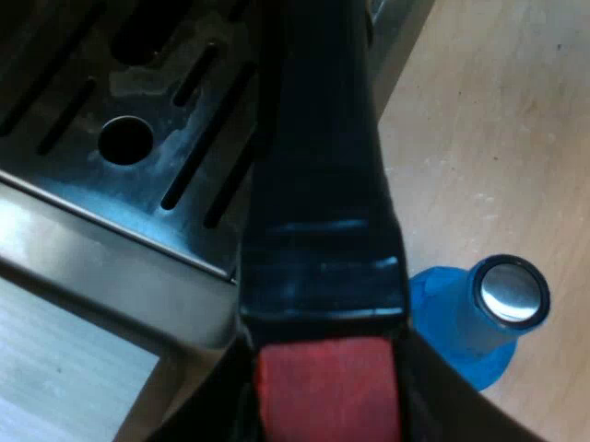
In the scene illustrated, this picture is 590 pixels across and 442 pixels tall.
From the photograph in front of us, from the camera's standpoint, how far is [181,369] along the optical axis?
0.190 metres

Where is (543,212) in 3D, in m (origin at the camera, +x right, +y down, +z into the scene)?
(0.109, -0.010, 0.255)

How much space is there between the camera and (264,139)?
0.099 meters

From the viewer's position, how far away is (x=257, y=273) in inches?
3.33

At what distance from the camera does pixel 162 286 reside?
0.180 m

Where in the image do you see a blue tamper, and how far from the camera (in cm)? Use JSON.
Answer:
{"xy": [479, 322], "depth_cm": 17.1}

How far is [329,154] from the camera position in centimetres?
9.4

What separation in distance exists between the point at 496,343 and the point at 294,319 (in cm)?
12.2

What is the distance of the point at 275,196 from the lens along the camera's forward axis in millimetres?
91

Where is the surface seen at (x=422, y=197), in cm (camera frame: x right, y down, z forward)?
(5.5, -1.7, 25.4)

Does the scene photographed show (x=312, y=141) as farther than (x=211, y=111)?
No

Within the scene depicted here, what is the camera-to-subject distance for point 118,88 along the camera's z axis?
0.203 metres

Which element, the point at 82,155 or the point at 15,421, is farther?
the point at 82,155

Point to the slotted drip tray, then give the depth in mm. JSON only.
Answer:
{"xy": [138, 120], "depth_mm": 199}

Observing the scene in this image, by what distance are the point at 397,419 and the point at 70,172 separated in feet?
0.492

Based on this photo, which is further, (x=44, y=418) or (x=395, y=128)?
(x=395, y=128)

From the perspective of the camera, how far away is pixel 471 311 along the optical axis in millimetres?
172

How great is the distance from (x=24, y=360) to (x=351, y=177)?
13.2 cm

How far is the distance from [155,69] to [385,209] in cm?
14.7
